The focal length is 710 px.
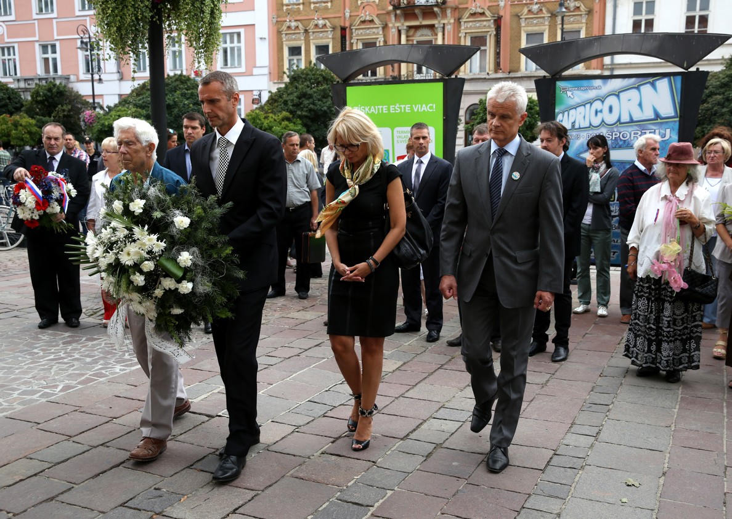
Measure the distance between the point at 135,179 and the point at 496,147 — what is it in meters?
2.06

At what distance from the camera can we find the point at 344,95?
10.1m

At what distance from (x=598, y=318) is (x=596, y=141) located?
79.9 inches

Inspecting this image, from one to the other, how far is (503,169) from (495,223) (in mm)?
325

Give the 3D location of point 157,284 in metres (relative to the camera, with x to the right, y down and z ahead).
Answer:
(-1.09, 0.13, 3.71)

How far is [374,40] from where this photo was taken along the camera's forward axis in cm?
4641

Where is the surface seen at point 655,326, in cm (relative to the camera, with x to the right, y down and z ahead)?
(237, 55, 582)

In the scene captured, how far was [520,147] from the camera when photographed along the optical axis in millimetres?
4094

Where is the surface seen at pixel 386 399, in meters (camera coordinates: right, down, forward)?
(0.15, 1.03, 5.25)

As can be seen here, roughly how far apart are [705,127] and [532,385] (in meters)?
31.7

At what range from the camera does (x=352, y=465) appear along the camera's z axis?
4.07m

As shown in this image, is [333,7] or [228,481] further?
[333,7]

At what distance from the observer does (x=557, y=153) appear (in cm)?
643

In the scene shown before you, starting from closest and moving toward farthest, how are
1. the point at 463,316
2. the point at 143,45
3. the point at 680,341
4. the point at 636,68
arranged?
the point at 463,316, the point at 680,341, the point at 143,45, the point at 636,68

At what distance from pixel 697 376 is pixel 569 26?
133ft

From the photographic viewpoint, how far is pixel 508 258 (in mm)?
4062

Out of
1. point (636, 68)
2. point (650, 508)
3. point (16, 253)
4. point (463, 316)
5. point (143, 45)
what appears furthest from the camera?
point (636, 68)

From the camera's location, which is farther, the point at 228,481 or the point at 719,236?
the point at 719,236

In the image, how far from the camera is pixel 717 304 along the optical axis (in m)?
6.79

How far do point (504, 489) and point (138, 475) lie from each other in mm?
2002

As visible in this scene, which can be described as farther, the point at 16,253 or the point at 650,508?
the point at 16,253

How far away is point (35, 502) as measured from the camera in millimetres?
3621

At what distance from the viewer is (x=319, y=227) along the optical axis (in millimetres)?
4566
